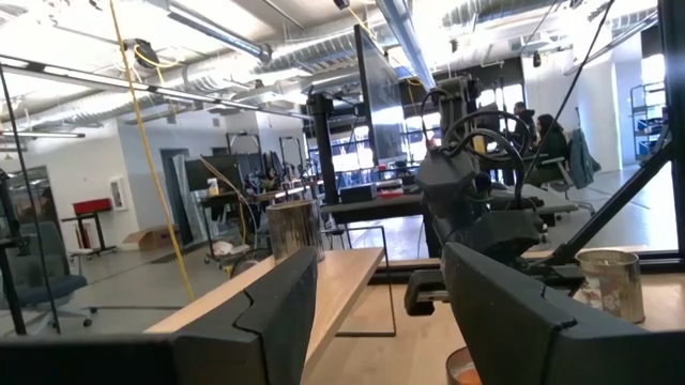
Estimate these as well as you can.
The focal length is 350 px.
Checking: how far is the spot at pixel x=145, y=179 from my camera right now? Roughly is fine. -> 5.6m
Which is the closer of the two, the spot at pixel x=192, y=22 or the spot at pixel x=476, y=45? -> The spot at pixel x=192, y=22
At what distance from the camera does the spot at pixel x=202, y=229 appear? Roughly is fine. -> 5.2m
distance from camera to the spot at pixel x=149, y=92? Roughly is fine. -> 5.0m
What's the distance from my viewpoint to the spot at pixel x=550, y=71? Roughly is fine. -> 4.9m
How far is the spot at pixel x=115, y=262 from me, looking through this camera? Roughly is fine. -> 5.1m
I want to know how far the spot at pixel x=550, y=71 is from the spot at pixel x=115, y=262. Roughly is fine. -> 6.9m
